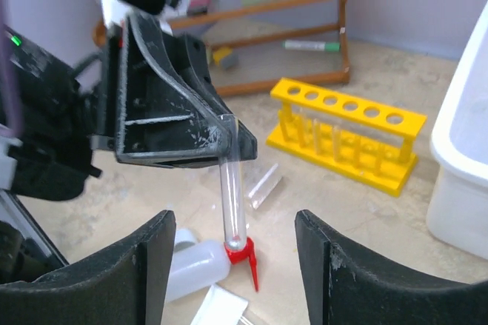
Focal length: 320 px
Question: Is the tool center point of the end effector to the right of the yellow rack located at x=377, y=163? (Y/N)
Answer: N.

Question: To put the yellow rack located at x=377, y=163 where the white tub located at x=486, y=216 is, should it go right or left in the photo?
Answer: Right.

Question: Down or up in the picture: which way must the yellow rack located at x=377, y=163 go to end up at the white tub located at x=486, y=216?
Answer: Down.

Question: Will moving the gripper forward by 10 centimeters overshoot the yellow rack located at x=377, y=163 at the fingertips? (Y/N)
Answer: N.

